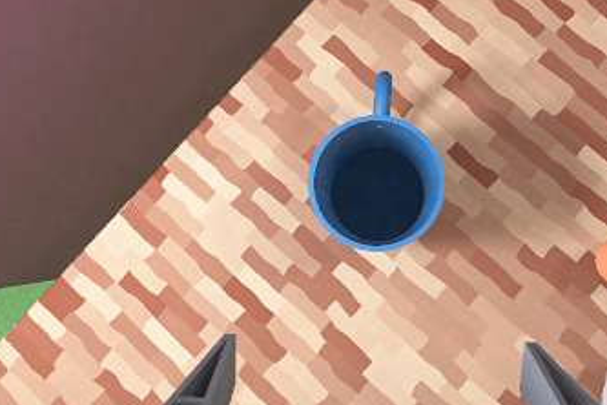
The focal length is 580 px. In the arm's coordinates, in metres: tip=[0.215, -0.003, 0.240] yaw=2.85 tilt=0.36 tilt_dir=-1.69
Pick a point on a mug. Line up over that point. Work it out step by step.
Mug: pixel (376, 179)
Going straight down, the gripper lands at: (380, 272)
Gap right in the image: about -0.004 m
Gap up in the image: about 0.066 m
Image right, in the arm's axes = (cos(yaw), sin(yaw)) = (cos(2.85), sin(2.85)) = (-0.958, 0.287)
Image up, in the arm's axes = (-sin(yaw), cos(yaw)) = (-0.287, -0.958)
Move = gap right * image right + gap up * image up = -0.004 * (-0.958, 0.287) + 0.066 * (-0.287, -0.958) = (-0.015, -0.064) m
New position = tip + move = (0.215, -0.003) + (-0.015, -0.064) = (0.200, -0.067) m
Length of the move = sqrt((-0.015)^2 + (-0.064)^2) = 0.066 m
Lined up before moving (within 0.02 m)? 0.066 >= 0.02, so no
